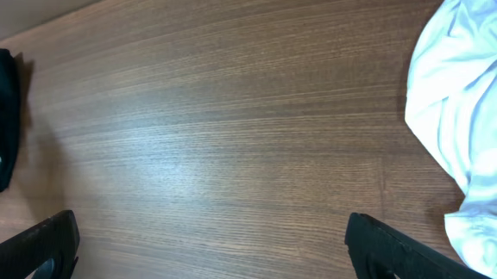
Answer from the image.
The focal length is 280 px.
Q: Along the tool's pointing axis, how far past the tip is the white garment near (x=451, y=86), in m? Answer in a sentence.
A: Projected onto the approach axis, the distance from the fingertips to the white garment near (x=451, y=86) comes to 0.163 m.
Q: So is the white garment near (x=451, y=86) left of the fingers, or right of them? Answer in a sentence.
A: The lateral correction needed for the white garment near (x=451, y=86) is to the right.
